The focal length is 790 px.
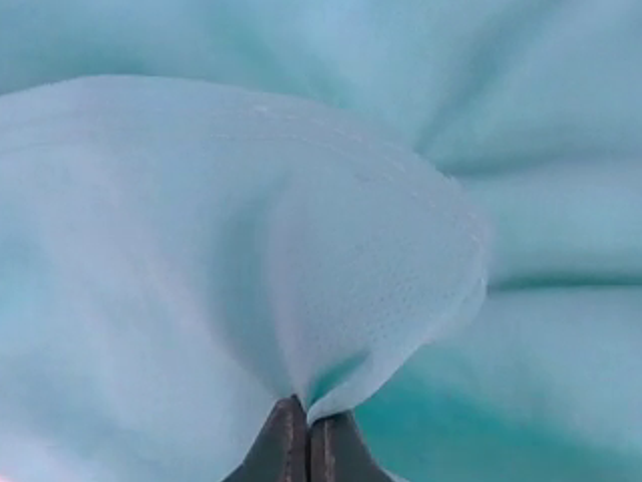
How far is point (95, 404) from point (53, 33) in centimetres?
12.5

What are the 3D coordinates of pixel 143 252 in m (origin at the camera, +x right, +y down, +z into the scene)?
(-0.057, 0.004, 0.254)

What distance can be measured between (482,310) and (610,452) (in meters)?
0.071

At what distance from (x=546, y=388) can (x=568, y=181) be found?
0.075 m

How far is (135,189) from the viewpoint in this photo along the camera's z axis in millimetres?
252

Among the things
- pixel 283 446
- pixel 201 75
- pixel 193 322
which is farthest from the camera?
pixel 201 75

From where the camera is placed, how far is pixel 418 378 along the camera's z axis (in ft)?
0.915

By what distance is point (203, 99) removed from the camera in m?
0.255

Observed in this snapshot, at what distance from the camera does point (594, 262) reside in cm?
28.9

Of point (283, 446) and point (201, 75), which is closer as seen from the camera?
point (283, 446)

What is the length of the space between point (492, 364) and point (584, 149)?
0.084 m

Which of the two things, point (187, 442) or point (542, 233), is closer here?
point (187, 442)

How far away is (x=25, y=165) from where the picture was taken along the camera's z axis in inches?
10.06

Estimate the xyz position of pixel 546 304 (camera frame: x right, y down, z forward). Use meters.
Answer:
(0.081, 0.023, 0.282)

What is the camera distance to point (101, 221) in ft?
0.840

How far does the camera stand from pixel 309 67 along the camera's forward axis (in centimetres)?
27.7

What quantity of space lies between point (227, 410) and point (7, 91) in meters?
0.129

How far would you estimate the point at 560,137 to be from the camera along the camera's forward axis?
28.7 centimetres

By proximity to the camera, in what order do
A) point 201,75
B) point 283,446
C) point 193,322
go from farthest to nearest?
point 201,75
point 193,322
point 283,446

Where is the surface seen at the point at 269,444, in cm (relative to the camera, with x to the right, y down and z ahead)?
(-0.8, 3.1, 11.6)

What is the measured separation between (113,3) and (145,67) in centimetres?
2.3

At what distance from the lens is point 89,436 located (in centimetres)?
26.5
